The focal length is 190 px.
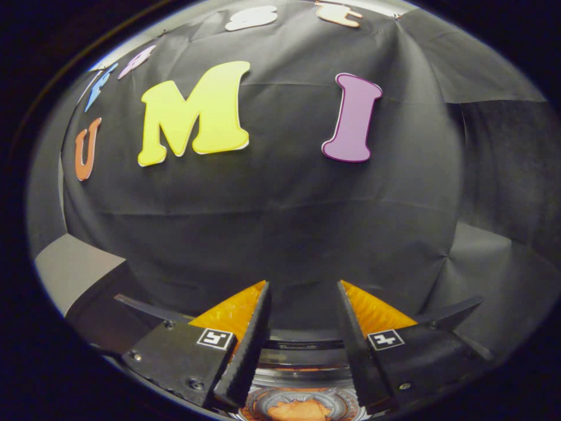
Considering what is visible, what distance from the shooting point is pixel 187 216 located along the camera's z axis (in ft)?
1.695

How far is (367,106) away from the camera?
0.398 metres

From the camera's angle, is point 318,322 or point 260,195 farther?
point 318,322

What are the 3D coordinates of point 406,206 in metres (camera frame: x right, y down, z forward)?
(0.342, -0.013, 0.433)

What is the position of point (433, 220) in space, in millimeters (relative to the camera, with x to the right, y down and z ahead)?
(409, 31, 385)

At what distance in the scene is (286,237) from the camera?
0.538 meters

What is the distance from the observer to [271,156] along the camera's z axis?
462mm

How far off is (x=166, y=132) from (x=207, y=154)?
0.168m

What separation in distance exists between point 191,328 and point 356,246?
0.549m

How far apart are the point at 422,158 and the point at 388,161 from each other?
0.101 meters

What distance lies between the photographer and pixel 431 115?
328 millimetres

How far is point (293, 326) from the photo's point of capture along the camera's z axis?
65.4 centimetres

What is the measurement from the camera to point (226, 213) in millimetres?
514

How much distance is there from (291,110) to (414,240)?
529 millimetres

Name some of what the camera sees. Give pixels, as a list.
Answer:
- orange garment [299,409]

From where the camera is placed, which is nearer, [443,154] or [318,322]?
[443,154]

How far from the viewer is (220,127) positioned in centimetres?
42.5
